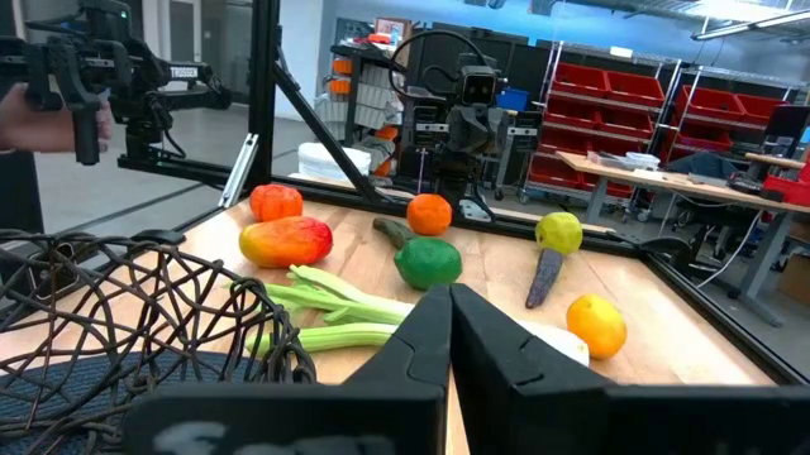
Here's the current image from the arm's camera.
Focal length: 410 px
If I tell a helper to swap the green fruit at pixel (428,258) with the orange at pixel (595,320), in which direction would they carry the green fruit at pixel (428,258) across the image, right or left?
Right
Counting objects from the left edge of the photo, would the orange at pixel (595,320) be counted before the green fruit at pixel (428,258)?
No
